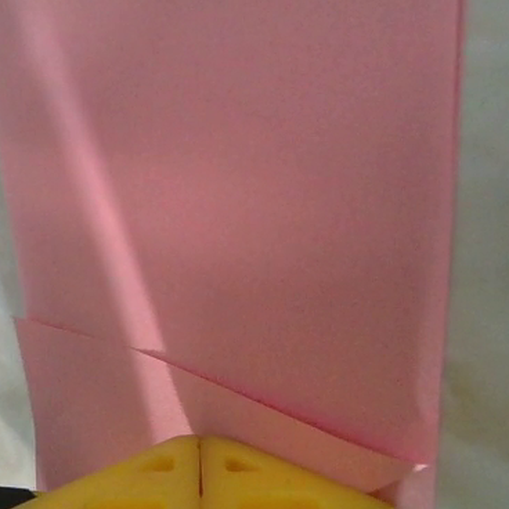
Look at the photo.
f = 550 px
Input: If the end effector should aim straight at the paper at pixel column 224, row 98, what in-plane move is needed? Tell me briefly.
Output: That's 3 millimetres right and 60 millimetres up.
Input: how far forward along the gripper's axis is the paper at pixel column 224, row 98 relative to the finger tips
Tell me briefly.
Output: 8 millimetres.
